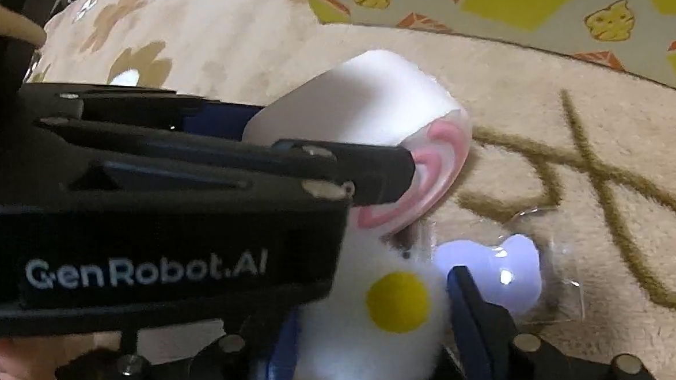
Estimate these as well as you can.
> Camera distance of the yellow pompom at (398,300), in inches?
It's about 4.0 inches away.
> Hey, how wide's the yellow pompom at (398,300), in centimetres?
Somewhere near 1.9 centimetres.
